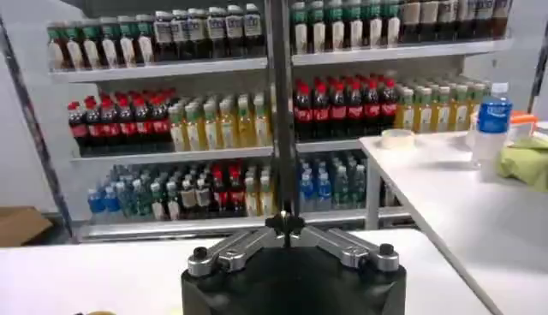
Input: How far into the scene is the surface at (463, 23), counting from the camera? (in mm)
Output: 1119 mm
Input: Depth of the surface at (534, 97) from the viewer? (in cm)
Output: 107.4 cm
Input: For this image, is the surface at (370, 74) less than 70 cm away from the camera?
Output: no
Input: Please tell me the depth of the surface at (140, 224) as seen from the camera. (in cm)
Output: 130.9 cm
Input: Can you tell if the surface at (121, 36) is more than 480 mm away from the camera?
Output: yes
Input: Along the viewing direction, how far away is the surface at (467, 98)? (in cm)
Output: 117.6 cm
